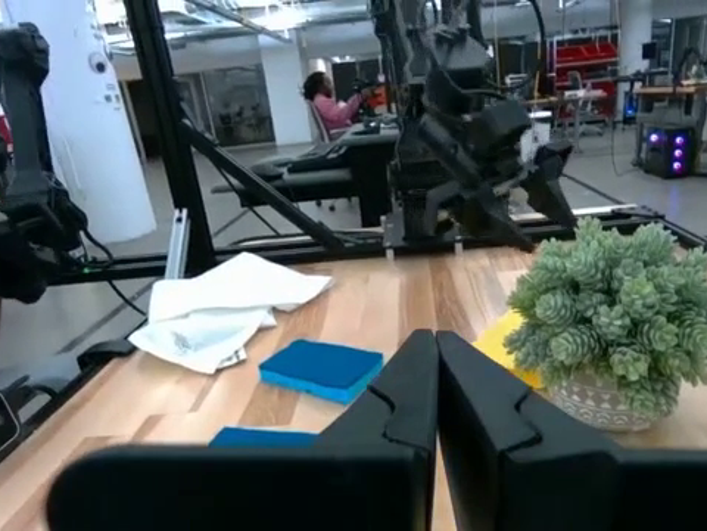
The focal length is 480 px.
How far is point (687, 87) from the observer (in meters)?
4.65

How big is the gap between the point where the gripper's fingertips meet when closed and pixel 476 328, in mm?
422

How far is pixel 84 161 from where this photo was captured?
4272 mm

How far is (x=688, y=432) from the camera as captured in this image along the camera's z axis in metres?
0.32

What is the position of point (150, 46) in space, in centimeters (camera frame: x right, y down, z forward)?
(-28.4, -30.9, 70.0)

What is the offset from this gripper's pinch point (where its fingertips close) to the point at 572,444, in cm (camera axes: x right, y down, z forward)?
(0.8, 0.3, -5.1)

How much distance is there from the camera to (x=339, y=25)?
16.423ft

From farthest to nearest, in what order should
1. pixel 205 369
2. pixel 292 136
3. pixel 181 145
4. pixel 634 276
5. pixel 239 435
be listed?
pixel 292 136
pixel 181 145
pixel 205 369
pixel 239 435
pixel 634 276

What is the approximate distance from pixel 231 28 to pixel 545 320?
5490mm

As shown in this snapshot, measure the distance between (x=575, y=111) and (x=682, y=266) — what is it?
5.99 m

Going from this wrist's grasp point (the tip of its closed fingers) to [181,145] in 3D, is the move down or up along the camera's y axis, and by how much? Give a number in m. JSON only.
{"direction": "up", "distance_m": 0.201}

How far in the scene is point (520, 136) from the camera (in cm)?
47.4

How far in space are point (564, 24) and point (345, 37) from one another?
2464 mm

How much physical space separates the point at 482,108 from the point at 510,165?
0.215ft

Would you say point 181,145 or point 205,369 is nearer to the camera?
point 205,369

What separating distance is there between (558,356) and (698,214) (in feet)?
13.04

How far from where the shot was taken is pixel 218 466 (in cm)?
3.6

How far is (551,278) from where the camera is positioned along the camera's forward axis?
1.022 feet

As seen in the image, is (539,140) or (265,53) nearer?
(539,140)

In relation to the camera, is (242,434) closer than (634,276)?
No

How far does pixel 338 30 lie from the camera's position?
5.02 m

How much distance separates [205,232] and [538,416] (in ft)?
2.58

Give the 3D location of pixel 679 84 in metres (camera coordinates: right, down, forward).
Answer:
(3.452, -1.912, 4.797)

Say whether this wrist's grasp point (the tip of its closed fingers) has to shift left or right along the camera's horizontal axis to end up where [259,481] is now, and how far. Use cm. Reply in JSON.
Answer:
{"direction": "left", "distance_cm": 2.6}

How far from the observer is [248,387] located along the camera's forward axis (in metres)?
0.47

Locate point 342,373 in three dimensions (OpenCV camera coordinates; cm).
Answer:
(-0.9, 9.9, 44.1)

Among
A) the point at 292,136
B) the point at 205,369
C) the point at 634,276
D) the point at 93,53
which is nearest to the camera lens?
the point at 634,276
